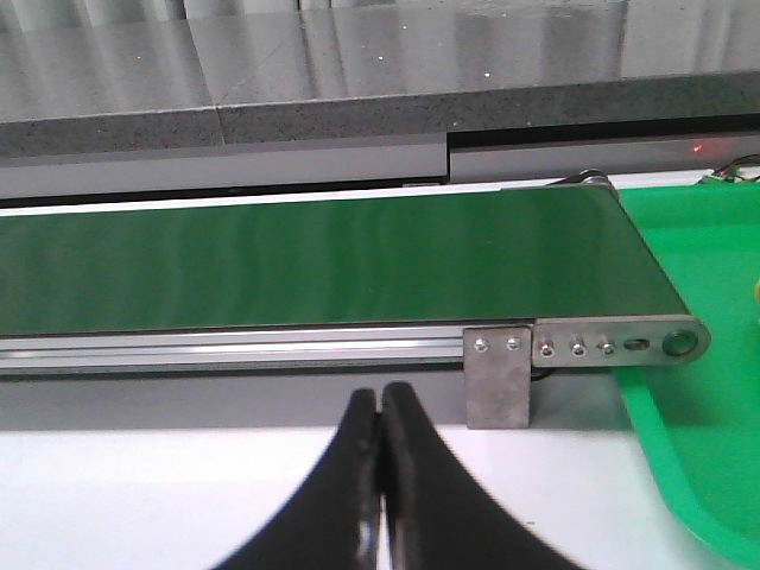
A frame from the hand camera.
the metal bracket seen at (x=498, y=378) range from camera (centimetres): 30.5
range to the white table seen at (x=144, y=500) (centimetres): 31.2
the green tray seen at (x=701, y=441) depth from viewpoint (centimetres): 29.9
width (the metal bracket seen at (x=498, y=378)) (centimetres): 3.4
